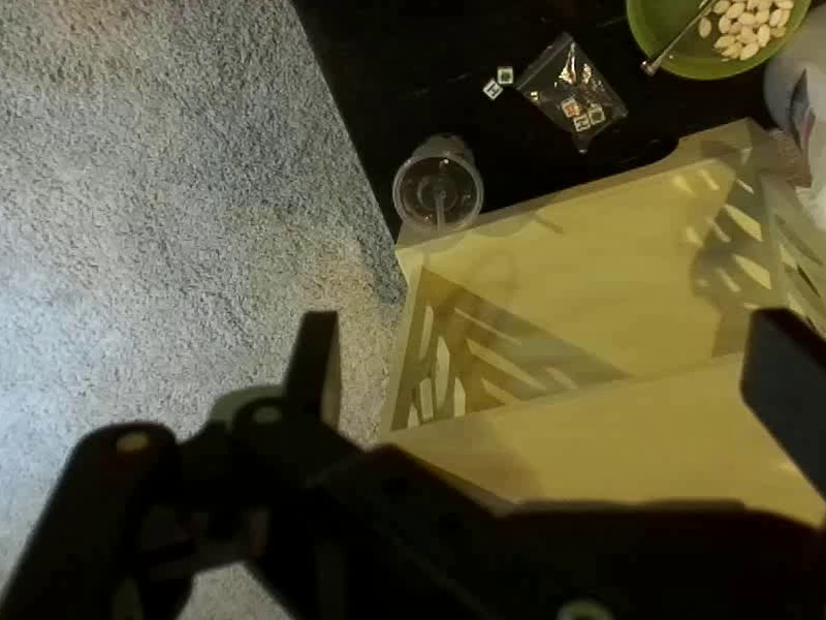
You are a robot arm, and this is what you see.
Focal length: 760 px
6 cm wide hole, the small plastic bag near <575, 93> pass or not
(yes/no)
no
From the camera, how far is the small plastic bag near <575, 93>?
853 mm
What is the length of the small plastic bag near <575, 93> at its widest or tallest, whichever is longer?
114 mm
